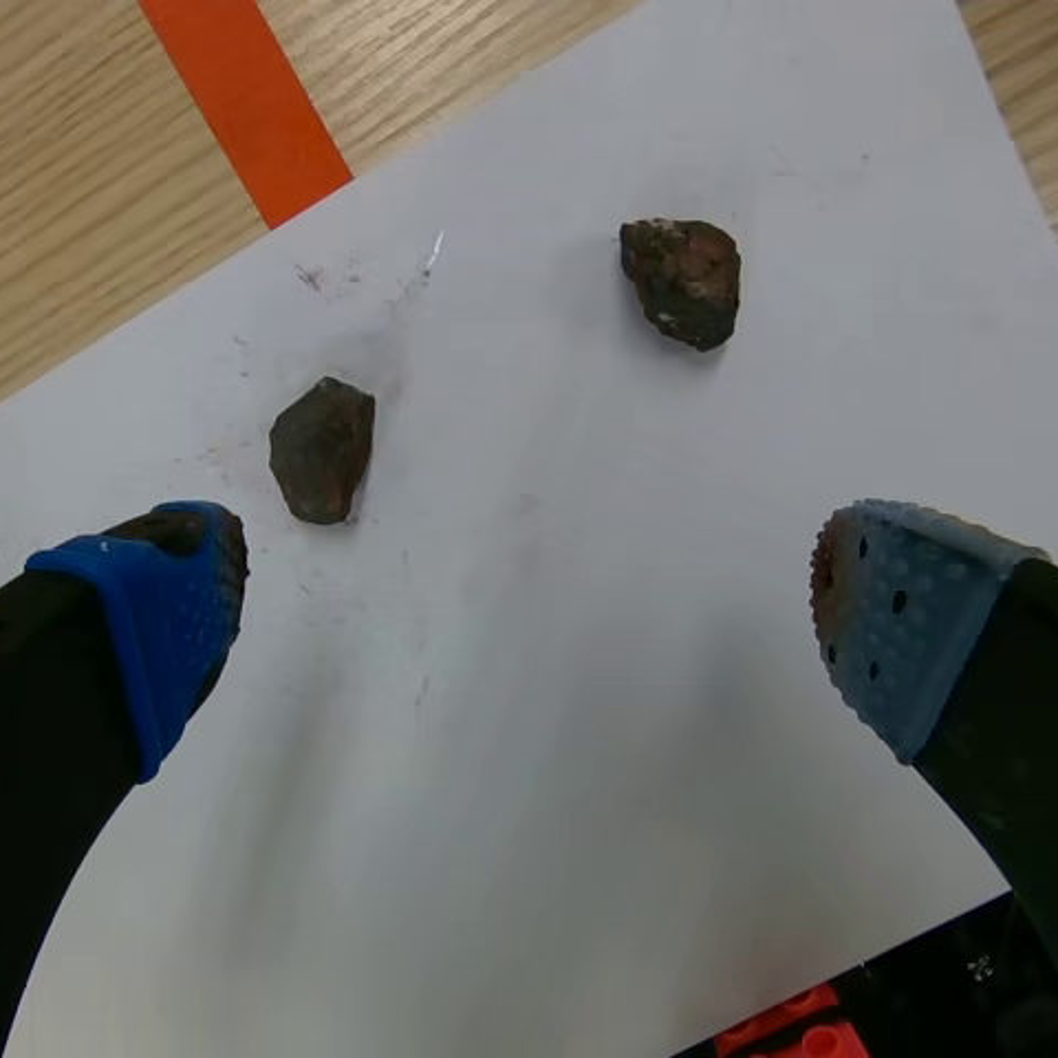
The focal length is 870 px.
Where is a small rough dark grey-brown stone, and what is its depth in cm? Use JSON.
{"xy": [320, 439], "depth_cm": 16.6}
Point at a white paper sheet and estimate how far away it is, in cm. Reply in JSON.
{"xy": [525, 783], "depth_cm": 19.6}
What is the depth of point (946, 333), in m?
0.177
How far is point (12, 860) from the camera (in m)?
0.078
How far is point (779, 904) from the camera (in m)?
0.202
